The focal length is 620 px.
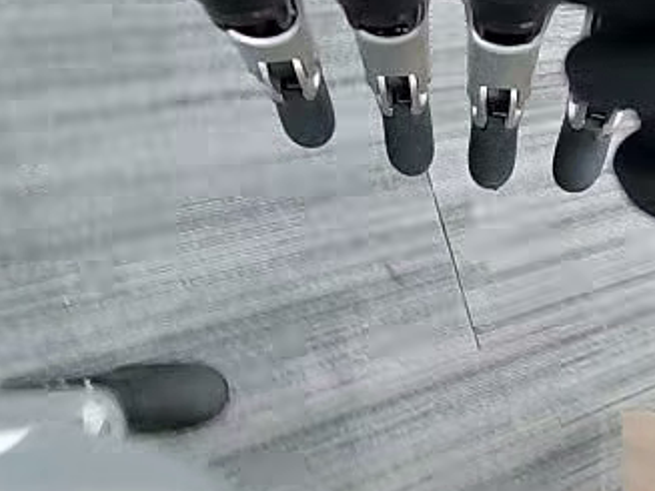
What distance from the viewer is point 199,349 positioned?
0.616m

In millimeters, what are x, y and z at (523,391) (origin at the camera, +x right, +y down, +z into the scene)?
(222, 166, 677)

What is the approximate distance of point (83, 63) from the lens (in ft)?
2.131

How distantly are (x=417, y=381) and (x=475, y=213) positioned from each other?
207 millimetres

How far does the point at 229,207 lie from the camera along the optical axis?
2.137ft

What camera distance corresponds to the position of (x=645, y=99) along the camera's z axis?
5.9 centimetres

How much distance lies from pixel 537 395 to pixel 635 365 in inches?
5.77

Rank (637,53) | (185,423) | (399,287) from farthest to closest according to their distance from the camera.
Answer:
(399,287)
(185,423)
(637,53)

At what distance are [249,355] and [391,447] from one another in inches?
6.81

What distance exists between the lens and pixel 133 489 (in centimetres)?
23.8

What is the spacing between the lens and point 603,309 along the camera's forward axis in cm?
72.2

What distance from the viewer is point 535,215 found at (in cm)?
73.1

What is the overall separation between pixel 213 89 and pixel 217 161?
7.2 cm

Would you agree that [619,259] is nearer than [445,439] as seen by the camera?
No

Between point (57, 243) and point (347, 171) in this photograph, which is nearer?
point (57, 243)

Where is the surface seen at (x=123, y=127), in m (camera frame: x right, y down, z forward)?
(-0.182, -0.105, 0.645)

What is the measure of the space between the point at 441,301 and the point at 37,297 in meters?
0.378

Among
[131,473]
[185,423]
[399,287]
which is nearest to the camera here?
[131,473]

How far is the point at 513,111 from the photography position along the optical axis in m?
0.163

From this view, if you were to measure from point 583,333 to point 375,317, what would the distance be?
0.861ft

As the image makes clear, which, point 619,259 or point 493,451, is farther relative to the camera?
point 619,259

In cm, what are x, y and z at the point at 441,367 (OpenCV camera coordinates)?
(12.3, 13.2, 66.2)

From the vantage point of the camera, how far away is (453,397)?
2.159ft
